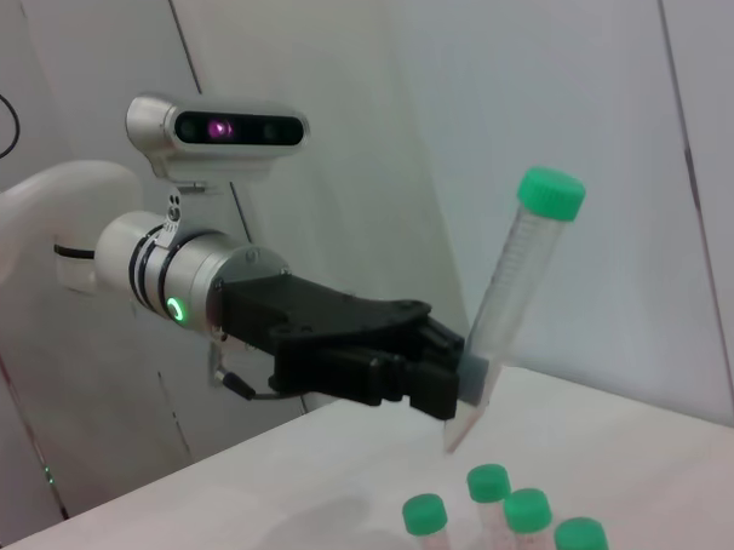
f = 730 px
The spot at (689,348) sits 0.605 m from the camera.
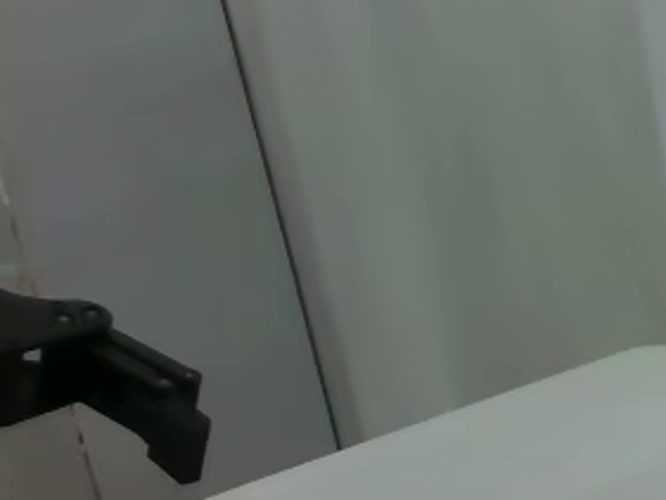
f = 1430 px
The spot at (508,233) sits 1.334 m from the camera.
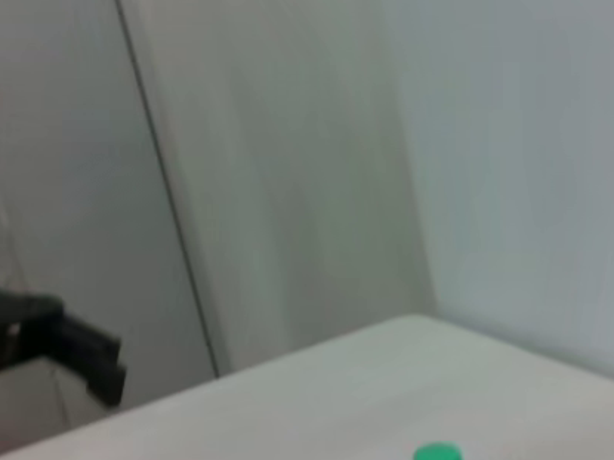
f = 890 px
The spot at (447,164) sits 0.799 m from the camera.
